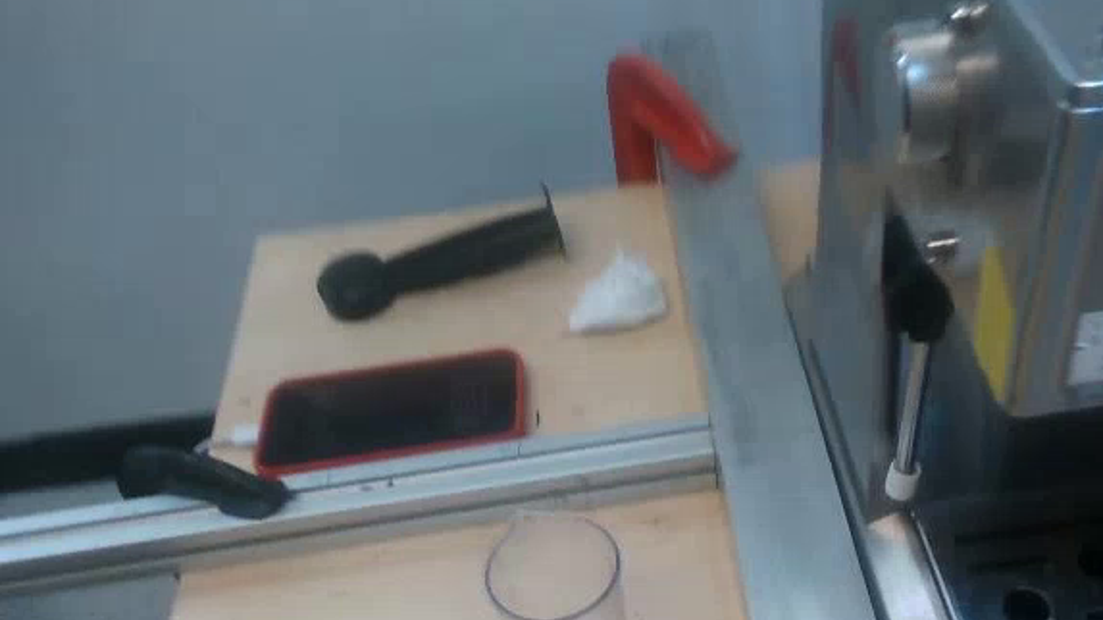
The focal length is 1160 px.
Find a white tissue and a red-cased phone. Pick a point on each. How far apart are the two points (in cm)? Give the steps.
White tissue: pixel (620, 295), depth ≈ 69.0 cm
Red-cased phone: pixel (395, 411), depth ≈ 65.8 cm
Offset in the image plane ≈ 14.4 cm
Depth offset = 69.0 − 65.8 = 3.2 cm
Distance = √(offset in the image plane² + depth offset²) = √(14.4² + 3.2²) = 14.8 cm
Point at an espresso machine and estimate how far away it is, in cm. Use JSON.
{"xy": [1078, 228], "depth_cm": 27.4}
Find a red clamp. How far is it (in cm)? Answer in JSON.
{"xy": [665, 112], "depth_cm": 74.1}
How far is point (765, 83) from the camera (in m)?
1.245
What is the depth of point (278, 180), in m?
1.310
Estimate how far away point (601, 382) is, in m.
0.674
